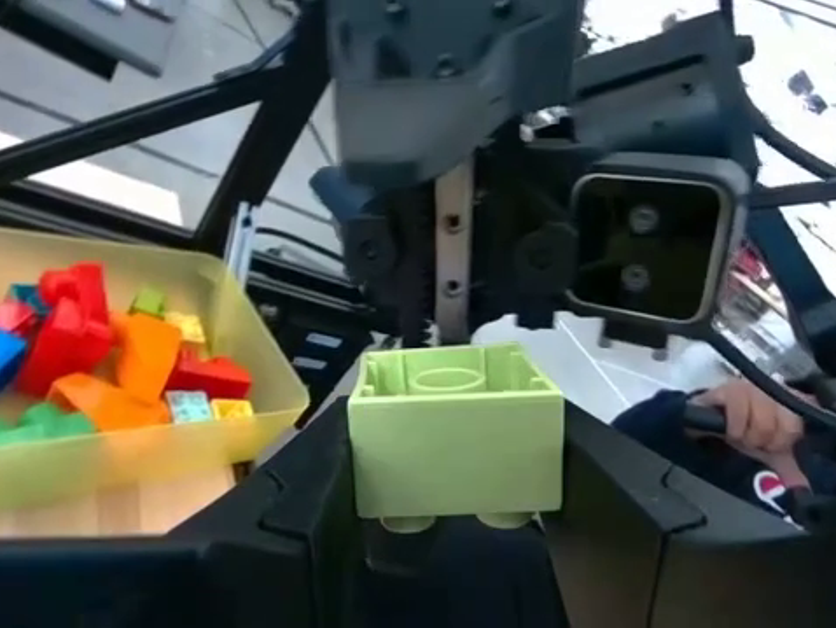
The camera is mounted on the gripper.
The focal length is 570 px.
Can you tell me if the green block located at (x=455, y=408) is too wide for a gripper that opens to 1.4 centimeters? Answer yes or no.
yes
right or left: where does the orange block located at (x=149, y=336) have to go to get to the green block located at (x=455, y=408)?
right
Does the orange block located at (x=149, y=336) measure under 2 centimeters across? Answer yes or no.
no
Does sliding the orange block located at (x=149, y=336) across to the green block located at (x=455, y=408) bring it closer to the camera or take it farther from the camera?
closer
